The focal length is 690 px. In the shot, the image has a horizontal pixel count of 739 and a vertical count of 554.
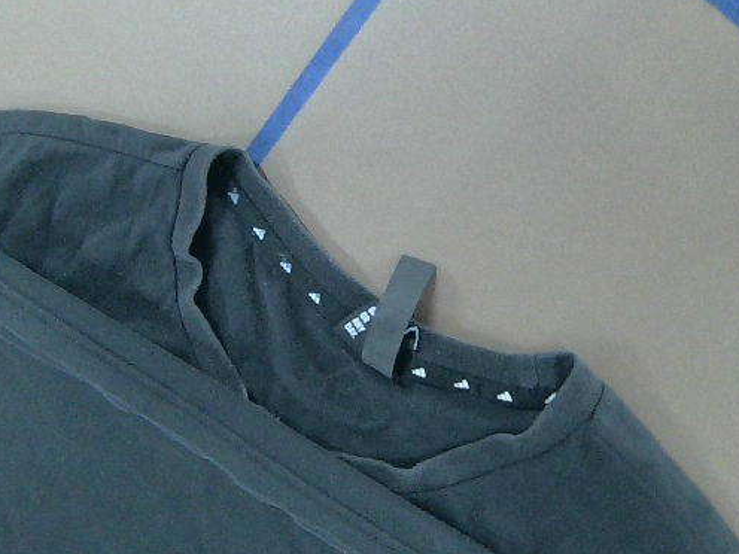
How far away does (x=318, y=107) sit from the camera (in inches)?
12.18

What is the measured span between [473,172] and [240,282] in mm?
119

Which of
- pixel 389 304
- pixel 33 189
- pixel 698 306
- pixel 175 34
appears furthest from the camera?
pixel 33 189

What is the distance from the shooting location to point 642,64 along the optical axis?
26.9 cm

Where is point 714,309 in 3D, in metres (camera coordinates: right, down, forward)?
(0.136, 0.013, 0.270)

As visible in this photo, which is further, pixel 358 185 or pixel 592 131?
pixel 358 185

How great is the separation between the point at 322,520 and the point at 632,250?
0.175 meters

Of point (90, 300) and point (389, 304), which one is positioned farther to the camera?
point (90, 300)

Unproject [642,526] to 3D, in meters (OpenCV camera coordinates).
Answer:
(0.110, 0.101, 0.276)

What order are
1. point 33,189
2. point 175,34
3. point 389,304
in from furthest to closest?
point 33,189, point 175,34, point 389,304

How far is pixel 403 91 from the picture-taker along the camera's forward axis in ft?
0.976

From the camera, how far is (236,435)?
31.4 centimetres

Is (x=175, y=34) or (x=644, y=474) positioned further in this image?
(x=175, y=34)

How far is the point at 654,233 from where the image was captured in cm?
27.3

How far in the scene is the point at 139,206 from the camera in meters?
0.334

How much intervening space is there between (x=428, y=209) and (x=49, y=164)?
0.636 feet

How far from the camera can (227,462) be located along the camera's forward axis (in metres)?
0.314

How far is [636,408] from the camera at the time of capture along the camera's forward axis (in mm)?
282

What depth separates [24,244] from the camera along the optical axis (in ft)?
1.161

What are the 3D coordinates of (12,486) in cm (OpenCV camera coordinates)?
(-18.2, 10.7, 35.3)

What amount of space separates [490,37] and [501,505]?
0.196m

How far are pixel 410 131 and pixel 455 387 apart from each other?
0.370ft

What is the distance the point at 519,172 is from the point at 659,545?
162 mm
